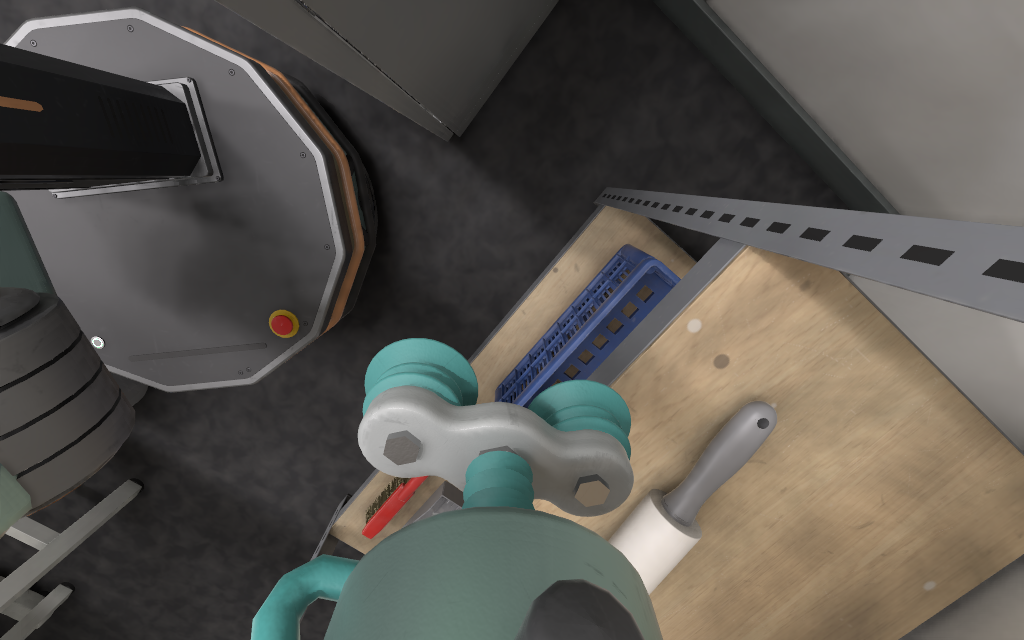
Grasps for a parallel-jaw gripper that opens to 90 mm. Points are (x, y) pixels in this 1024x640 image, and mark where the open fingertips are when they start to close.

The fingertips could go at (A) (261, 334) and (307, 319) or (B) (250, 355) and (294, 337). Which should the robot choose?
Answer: A

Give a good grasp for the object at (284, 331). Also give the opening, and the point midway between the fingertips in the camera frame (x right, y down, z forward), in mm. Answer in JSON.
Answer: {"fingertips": [[271, 309], [295, 338]], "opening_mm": 57, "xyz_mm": [-367, 7, 705]}

